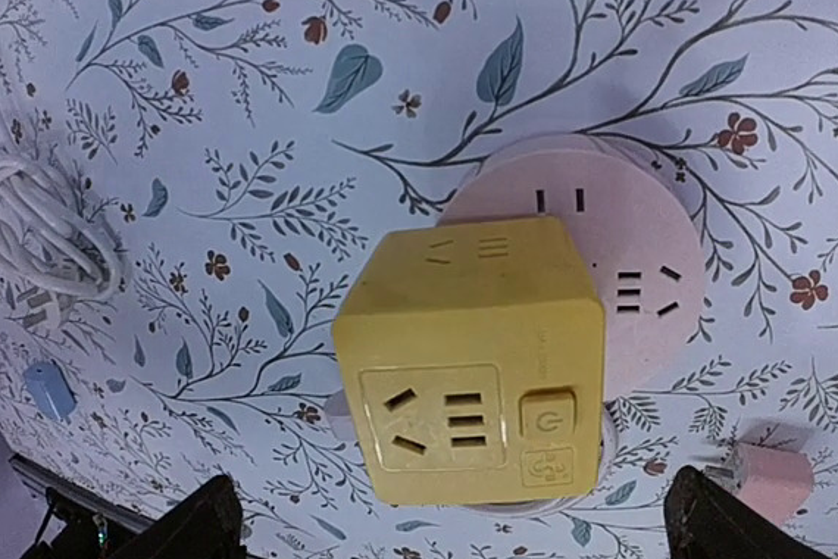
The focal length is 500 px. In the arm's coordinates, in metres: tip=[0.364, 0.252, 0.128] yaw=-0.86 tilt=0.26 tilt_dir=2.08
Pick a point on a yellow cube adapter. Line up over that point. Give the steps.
Yellow cube adapter: pixel (469, 325)
Going straight down, the gripper lands at: (474, 442)
Gap right in the picture ≈ -0.002 m
Gap up in the picture ≈ 0.030 m
Picture right, in the arm's axes = (cos(yaw), sin(yaw)) = (cos(-0.86), sin(-0.86)) = (0.652, -0.758)
Picture up, in the arm's axes = (-sin(yaw), cos(yaw)) = (0.758, 0.652)
Move = gap right × picture right + gap up × picture up = -0.002 × (0.652, -0.758) + 0.030 × (0.758, 0.652) = (0.021, 0.021) m
Target = tip + move = (0.364, 0.252) + (0.021, 0.021) = (0.385, 0.273) m
Distance to move = √(0.021² + 0.021²) = 0.030 m
Lined up already (within 0.02 m)? 0.030 ≥ 0.02, so no
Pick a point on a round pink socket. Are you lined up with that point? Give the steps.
Round pink socket: pixel (632, 233)
Going straight down, the gripper lands at: (474, 442)
Gap right in the picture ≈ 0.038 m
Gap up in the picture ≈ 0.028 m
Picture right, in the arm's axes = (cos(yaw), sin(yaw)) = (cos(-0.86), sin(-0.86)) = (0.652, -0.758)
Picture up, in the arm's axes = (-sin(yaw), cos(yaw)) = (0.758, 0.652)
Move = gap right × picture right + gap up × picture up = 0.038 × (0.652, -0.758) + 0.028 × (0.758, 0.652) = (0.046, -0.011) m
Target = tip + move = (0.364, 0.252) + (0.046, -0.011) = (0.410, 0.241) m
Distance to move = √(0.046² + (-0.011)²) = 0.047 m
Lined up (within 0.02 m)? 0.047 ≥ 0.02, so no
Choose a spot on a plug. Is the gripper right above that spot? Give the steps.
Plug: pixel (774, 480)
Going straight down, the gripper lands at: (474, 442)
Gap right in the picture ≈ 0.129 m
Gap up in the picture ≈ -0.088 m
Picture right, in the arm's axes = (cos(yaw), sin(yaw)) = (cos(-0.86), sin(-0.86)) = (0.652, -0.758)
Picture up, in the arm's axes = (-sin(yaw), cos(yaw)) = (0.758, 0.652)
Move = gap right × picture right + gap up × picture up = 0.129 × (0.652, -0.758) + (-0.088) × (0.758, 0.652) = (0.017, -0.155) m
Target = tip + move = (0.364, 0.252) + (0.017, -0.155) = (0.381, 0.097) m
Distance to move = √(0.017² + (-0.155)²) = 0.156 m
Lined up (within 0.02 m)? 0.156 ≥ 0.02, so no
